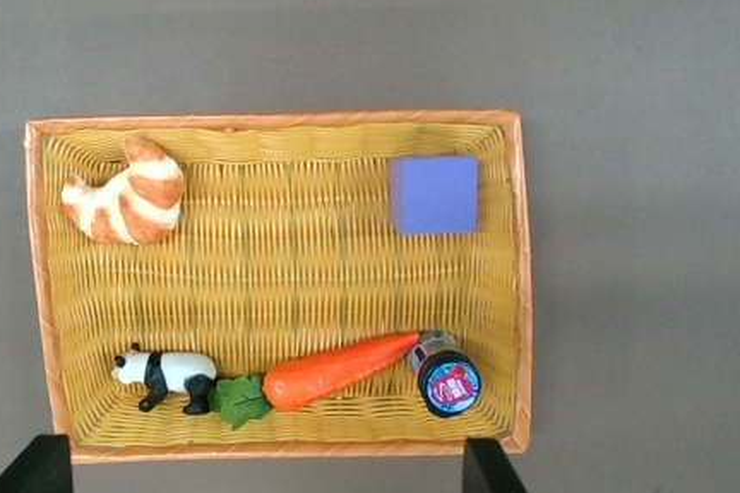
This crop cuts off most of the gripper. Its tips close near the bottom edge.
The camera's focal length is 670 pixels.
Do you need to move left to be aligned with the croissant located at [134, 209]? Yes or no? Yes.
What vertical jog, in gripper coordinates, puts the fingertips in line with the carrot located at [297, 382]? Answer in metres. 0.107 m down.
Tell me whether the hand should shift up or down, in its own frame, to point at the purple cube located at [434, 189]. Up.
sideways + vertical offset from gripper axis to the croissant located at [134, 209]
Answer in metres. 0.132 m left, 0.043 m up.
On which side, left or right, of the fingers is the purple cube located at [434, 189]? Right.
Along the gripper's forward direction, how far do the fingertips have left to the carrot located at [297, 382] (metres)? 0.398 m.
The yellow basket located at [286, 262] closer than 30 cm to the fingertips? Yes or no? No.
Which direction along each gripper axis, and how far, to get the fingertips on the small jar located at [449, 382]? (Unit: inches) 4.7 in right, 3.6 in down, 13.7 in forward.
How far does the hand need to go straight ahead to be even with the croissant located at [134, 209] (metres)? 0.379 m.
